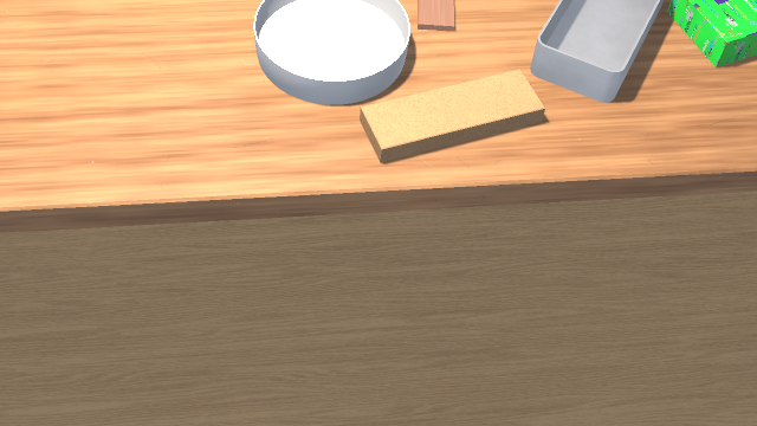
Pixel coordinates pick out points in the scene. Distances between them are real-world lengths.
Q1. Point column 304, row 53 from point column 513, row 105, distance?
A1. 177 millimetres

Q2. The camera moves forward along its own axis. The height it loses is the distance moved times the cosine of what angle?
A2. 37 degrees

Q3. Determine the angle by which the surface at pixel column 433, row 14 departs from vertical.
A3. 90 degrees

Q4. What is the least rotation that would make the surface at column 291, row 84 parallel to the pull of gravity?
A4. 4 degrees

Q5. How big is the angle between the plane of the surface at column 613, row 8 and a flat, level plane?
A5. 0 degrees

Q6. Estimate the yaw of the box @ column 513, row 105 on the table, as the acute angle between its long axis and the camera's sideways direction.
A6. 21 degrees

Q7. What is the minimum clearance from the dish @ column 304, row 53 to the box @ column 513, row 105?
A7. 18 millimetres

